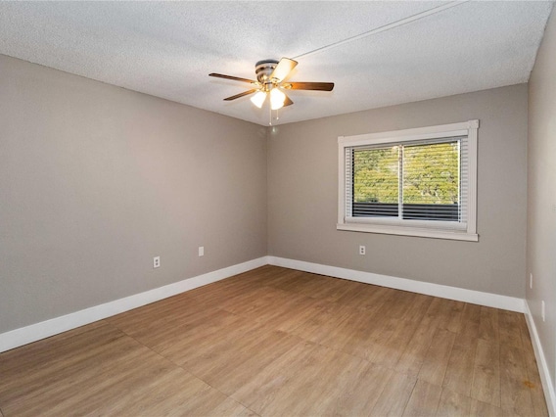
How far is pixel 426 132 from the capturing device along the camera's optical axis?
3554 millimetres

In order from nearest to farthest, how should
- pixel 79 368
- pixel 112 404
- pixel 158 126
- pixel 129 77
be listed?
pixel 112 404 < pixel 79 368 < pixel 129 77 < pixel 158 126

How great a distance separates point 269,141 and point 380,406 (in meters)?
4.04

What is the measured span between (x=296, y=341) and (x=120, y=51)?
110 inches

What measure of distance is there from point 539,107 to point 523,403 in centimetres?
206

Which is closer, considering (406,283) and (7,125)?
(7,125)

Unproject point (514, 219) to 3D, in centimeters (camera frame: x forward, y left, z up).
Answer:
(310, -248, -12)

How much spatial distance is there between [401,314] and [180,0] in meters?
3.25

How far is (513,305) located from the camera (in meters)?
3.09

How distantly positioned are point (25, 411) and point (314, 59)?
3134 mm

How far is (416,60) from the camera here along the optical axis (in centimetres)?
250

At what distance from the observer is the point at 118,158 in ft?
10.1

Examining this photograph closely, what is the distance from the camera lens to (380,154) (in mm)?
4032

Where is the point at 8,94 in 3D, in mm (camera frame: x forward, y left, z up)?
(2347, 2193, 927)

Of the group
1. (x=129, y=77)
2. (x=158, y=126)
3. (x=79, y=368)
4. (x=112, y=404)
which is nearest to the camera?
(x=112, y=404)

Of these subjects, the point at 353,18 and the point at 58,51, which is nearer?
the point at 353,18

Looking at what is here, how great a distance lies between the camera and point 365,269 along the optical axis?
4068 millimetres

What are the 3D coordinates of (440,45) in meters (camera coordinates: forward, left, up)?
(2.26, -1.24, 1.25)

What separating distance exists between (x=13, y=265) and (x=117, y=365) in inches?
48.8

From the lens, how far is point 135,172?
3.22 metres

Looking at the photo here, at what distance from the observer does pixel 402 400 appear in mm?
1811

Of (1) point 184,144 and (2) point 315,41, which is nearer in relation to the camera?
(2) point 315,41

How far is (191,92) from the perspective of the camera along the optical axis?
3.24 m
